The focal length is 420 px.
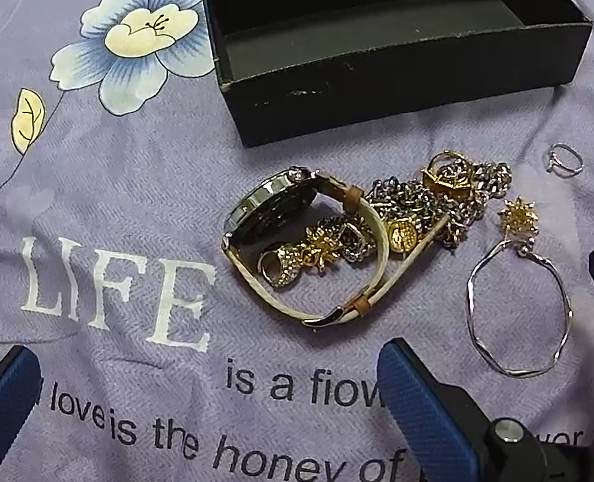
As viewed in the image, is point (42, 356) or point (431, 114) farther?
point (431, 114)

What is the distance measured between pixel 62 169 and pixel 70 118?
4.1 centimetres

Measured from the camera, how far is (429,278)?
16.4cm

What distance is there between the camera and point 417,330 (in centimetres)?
15.6

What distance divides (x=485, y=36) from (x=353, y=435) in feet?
0.561

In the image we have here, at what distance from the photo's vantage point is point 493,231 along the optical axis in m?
0.166

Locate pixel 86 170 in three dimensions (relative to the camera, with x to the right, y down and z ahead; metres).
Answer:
(-0.106, -0.036, 0.192)

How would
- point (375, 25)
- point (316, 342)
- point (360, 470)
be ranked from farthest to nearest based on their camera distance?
point (375, 25) → point (316, 342) → point (360, 470)

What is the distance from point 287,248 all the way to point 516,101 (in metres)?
0.147

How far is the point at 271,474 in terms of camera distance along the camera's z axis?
0.137 m

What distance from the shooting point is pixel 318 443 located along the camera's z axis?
0.143 meters

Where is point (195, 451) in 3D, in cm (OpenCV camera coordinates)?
(-3.4, 7.9, 13.9)

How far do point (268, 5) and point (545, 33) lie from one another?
15.4 centimetres

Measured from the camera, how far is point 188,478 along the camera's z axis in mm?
135

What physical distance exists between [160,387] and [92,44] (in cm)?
23.2

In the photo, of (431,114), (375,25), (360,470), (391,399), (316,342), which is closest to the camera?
(391,399)

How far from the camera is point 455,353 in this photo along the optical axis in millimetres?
150

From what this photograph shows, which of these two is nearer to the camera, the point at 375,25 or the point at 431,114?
the point at 431,114

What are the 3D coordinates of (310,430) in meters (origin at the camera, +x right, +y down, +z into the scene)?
(0.007, 0.070, 0.145)

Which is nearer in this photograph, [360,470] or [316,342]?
[360,470]

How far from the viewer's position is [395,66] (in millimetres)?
166

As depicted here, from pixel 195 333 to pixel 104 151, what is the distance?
0.110m

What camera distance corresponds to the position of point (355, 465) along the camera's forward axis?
136mm
